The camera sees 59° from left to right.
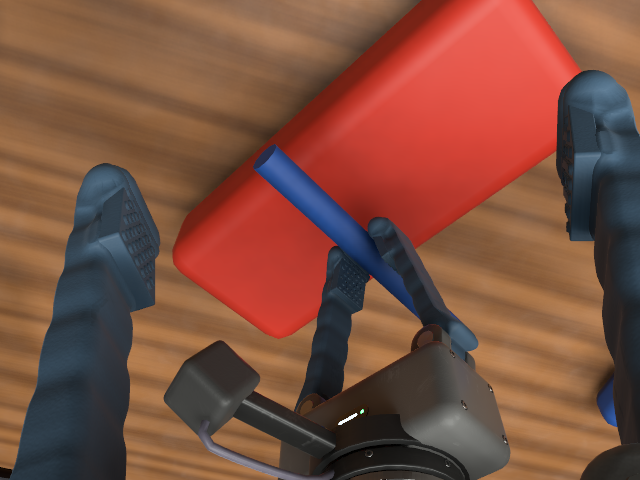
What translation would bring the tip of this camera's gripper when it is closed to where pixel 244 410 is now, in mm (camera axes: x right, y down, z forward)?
(-36, 88, 43)

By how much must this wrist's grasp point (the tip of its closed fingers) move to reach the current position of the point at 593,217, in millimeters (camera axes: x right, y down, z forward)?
(58, 18, -40)

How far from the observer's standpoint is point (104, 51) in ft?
1.478

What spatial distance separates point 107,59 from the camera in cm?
45.4

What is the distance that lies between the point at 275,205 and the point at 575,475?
61.5cm

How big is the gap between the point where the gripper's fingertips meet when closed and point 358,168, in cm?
24.5

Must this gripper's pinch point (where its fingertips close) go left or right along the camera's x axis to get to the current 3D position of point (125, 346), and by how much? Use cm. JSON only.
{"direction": "left", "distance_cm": 5.3}

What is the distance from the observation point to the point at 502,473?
774mm

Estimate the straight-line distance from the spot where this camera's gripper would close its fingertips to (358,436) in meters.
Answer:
0.115

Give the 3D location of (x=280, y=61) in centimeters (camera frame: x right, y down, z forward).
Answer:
(-3.1, -14.2, 45.3)

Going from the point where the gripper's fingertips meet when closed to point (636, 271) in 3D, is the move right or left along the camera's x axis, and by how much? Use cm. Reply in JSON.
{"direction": "right", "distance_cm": 4.8}

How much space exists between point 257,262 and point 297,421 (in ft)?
0.828

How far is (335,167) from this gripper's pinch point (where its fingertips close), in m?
0.244

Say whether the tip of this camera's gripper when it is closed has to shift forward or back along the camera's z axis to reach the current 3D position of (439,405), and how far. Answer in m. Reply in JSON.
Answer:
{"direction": "forward", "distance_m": 0.046}

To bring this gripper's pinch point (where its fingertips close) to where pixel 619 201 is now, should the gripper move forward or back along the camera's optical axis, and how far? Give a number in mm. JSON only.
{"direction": "back", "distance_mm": 61}

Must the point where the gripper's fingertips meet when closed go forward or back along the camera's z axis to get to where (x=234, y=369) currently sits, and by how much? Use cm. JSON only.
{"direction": "forward", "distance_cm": 3.9}

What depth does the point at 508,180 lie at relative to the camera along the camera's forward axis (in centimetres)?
42.3

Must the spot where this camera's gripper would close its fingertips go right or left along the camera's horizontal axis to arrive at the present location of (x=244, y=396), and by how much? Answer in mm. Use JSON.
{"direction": "left", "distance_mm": 35}

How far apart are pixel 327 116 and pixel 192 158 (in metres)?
0.155

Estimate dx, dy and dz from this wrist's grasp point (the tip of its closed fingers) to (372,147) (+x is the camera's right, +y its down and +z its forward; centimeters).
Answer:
(3.1, -4.3, 23.2)
